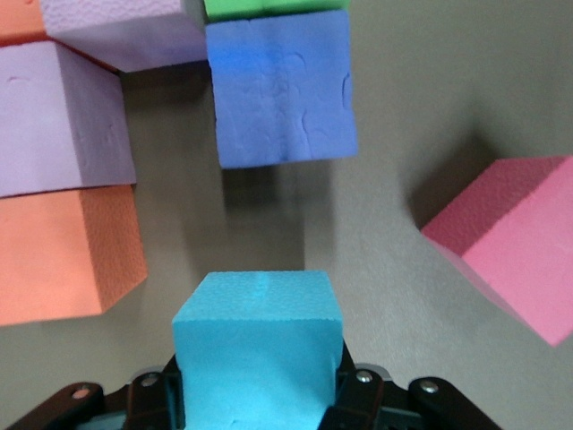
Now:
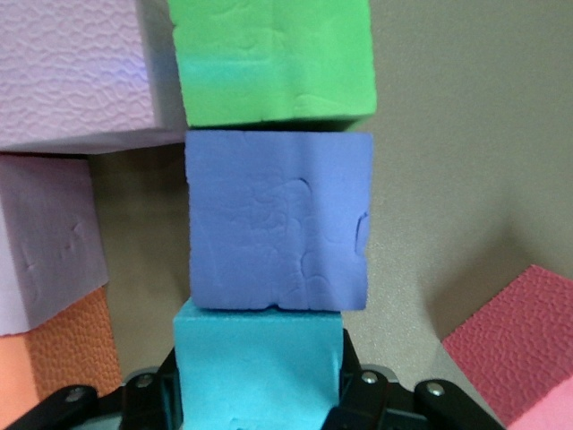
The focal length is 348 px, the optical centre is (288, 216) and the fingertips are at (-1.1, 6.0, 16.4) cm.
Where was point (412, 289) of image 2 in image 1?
[394, 185]
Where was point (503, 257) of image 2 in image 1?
[471, 154]
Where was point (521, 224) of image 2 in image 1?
[485, 124]
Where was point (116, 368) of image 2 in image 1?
[142, 259]
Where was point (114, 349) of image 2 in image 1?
[140, 243]
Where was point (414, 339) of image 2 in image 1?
[396, 229]
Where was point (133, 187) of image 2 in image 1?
[156, 100]
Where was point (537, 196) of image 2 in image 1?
[498, 99]
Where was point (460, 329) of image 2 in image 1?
[436, 218]
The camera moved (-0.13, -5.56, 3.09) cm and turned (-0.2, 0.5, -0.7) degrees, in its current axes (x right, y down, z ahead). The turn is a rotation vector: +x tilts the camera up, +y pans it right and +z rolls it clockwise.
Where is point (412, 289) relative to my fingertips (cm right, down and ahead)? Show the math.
Same point in image 1: (394, 185)
Lens distortion: small
With the camera's turn undone = (394, 185) rotated by (0.2, -0.5, 0.7) degrees = (391, 185)
Disparity in y = 185 - 289 = -104 px
Pixels from centre = 185 - 216 = -31 px
Depth = (focal length * move down - pixels from centre * move ahead) / disparity = (348 * (-5.56) - (-31) * 3.09) / (-104) = (-1934.88 - (-95.79)) / (-104) = -1839.09 / (-104) = 17.7 cm
Right of the camera = (x - centre x) * depth / focal length = (412 - 288) * 17.7 / 348 = 6.3 cm
Down from the camera = (y - centre y) * depth / focal length = (289 - 216) * 17.7 / 348 = 3.7 cm
Offset = (right, down, depth) - fingertips = (6.3, 3.7, 17.7) - (-1.1, 6.0, 16.4) = (7.4, -2.3, 1.3) cm
Would closing now pinch that exact spot? no
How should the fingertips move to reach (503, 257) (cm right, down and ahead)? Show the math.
Same point in image 1: (471, 154)
Lens distortion: small
With the camera's turn undone = (471, 154) rotated by (0.2, -0.5, 0.7) degrees = (468, 155)
Disparity in y = 155 - 257 = -102 px
Pixels from centre = 155 - 216 = -61 px
Depth = (focal length * move down - pixels from centre * move ahead) / disparity = (348 * (-5.56) - (-61) * 3.09) / (-102) = (-1934.88 - (-188.49)) / (-102) = -1746.39 / (-102) = 17.1 cm
Right of the camera = (x - centre x) * depth / focal length = (503 - 288) * 17.1 / 348 = 10.6 cm
Down from the camera = (y - centre y) * depth / focal length = (257 - 216) * 17.1 / 348 = 2.0 cm
Offset = (right, down, depth) - fingertips = (10.6, 2.0, 17.1) - (-1.1, 6.0, 16.4) = (11.7, -4.0, 0.7) cm
Would closing now pinch that exact spot? no
